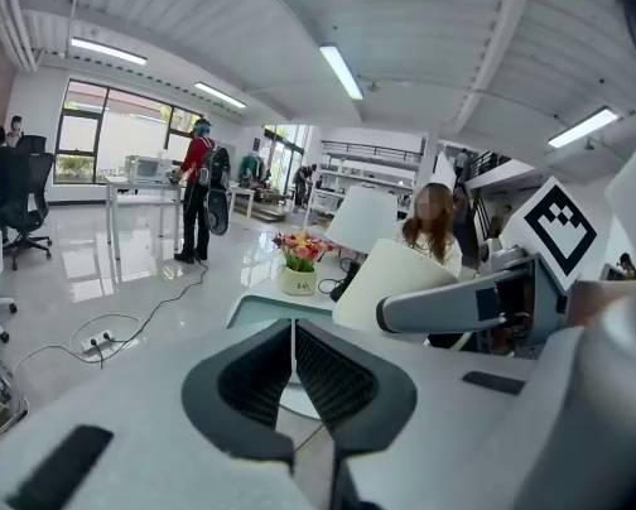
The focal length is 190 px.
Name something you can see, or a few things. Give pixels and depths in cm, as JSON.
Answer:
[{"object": "cup", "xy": [390, 274], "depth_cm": 14.1}]

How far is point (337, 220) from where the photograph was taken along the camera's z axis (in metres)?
0.548

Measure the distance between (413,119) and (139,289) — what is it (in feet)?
16.139

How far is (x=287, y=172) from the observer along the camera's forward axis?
206.22 inches

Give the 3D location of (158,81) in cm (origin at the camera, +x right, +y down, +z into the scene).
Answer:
(-338.6, -369.6, 220.4)

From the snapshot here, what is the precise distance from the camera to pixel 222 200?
1.658 meters

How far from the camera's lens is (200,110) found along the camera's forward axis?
11.250 feet

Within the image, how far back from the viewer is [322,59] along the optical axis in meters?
1.848

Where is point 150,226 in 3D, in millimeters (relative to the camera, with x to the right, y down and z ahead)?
(-2504, -356, 2212)

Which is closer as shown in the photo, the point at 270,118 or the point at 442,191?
the point at 442,191

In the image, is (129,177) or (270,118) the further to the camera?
(270,118)

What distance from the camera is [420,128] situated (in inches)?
122.25

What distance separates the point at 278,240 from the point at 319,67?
308.6 centimetres

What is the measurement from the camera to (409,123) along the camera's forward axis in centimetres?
317.0

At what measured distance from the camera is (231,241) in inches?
102.09

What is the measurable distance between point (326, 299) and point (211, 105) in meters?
5.735

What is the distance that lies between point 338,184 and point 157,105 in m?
4.744
